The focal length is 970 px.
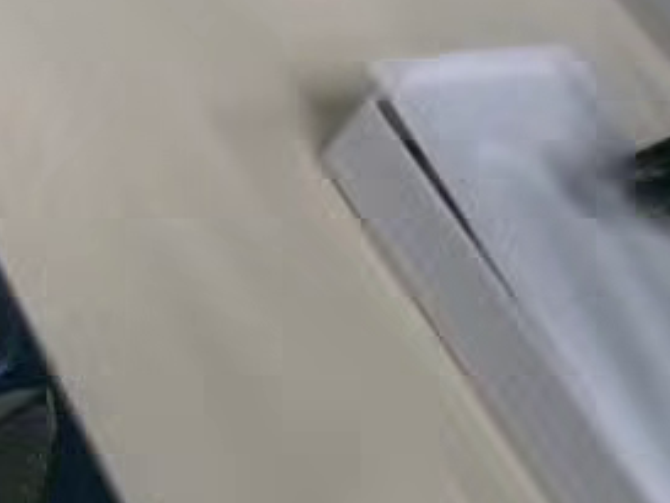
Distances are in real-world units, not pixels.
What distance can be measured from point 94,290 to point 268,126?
0.074 m

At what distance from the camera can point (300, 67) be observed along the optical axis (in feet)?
0.838

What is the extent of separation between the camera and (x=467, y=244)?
0.216 m

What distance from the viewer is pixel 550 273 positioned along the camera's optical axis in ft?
0.756

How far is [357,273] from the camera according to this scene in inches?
8.59

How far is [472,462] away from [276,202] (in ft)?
0.235

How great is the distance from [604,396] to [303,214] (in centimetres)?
7.9

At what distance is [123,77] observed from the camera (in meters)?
0.218

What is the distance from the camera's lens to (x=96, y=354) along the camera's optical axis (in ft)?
0.550

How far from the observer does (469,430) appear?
20.6cm

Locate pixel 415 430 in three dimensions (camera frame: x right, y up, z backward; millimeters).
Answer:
(17, -37, -198)

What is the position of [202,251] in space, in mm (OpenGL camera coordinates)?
(-27, 0, -198)

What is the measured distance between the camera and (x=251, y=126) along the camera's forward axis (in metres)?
0.231

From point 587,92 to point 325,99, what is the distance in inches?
3.24

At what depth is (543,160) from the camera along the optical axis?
25.4 centimetres

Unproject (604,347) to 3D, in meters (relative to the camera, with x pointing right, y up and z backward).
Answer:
(0.063, -0.023, -0.228)

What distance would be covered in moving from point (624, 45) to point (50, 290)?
0.273m

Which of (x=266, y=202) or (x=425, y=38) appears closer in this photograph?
(x=266, y=202)

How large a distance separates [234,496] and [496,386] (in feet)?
0.244

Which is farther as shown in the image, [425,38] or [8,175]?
[425,38]
